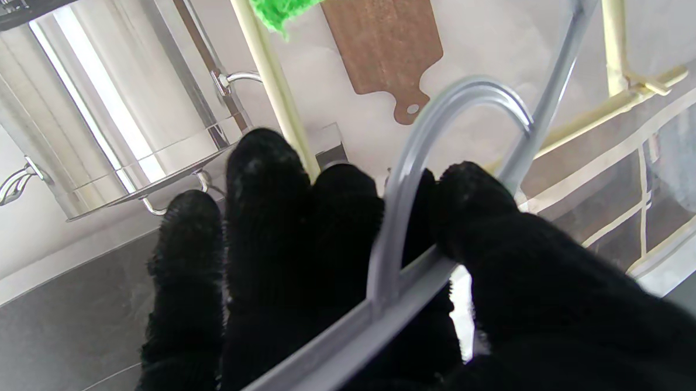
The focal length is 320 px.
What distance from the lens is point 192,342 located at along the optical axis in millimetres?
90

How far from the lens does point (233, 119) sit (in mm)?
436

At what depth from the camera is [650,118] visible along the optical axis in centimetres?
68.0

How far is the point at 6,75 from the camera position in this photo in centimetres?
37.6

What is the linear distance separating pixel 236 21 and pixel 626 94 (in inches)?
16.96

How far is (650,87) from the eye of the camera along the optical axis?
0.266m

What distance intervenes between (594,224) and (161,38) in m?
0.846

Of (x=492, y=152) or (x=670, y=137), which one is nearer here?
(x=492, y=152)

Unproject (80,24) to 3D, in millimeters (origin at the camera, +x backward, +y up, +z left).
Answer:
(-386, 209, 327)

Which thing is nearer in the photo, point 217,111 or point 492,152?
point 217,111

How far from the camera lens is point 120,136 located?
1.364 feet

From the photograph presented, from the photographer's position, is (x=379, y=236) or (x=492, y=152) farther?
(x=492, y=152)

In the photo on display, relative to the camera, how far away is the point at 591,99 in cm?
60.0

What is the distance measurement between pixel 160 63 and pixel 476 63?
465mm

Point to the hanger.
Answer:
[447,123]

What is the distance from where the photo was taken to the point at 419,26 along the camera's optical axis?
0.483 meters

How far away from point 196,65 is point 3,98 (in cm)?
23.2

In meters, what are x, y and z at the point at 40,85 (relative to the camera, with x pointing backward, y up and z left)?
(-0.390, 0.138, 0.382)
